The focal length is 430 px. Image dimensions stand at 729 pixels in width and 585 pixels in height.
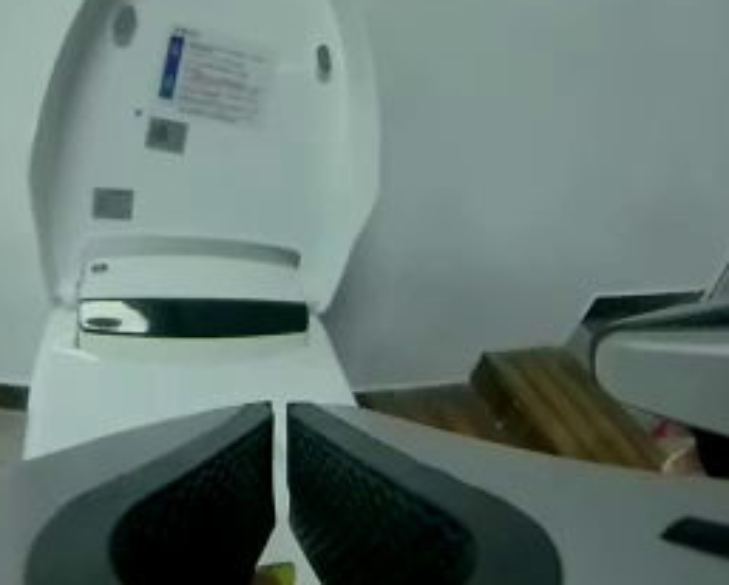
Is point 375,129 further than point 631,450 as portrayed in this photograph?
No

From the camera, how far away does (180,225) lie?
1.699 ft

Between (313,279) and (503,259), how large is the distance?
0.56 meters

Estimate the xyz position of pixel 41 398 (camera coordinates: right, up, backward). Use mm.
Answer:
(-341, -134, -391)

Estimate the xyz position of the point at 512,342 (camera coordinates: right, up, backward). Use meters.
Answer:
(0.420, -0.148, -1.251)

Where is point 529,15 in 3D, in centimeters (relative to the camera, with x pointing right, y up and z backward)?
(32.4, 48.4, -67.2)

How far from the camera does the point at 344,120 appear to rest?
559 mm

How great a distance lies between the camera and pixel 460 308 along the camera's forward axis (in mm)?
1066

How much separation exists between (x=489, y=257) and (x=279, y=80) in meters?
0.66

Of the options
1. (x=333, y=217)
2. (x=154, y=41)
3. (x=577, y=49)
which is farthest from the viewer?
(x=577, y=49)

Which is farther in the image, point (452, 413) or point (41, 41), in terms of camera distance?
point (452, 413)

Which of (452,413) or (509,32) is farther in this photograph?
(452,413)

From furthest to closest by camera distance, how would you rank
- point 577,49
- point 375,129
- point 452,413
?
1. point 452,413
2. point 577,49
3. point 375,129

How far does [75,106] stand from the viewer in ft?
1.26

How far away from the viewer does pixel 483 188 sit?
86.6 cm

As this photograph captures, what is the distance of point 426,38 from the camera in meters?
0.63

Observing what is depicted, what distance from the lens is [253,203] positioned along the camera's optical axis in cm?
55.7

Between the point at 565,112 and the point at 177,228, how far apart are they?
80.2 cm

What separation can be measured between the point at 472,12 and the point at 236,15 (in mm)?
418

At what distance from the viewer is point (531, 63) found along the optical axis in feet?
2.41

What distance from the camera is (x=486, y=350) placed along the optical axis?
4.019 feet

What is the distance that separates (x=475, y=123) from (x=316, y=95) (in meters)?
0.36

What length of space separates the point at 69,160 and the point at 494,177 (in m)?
0.77
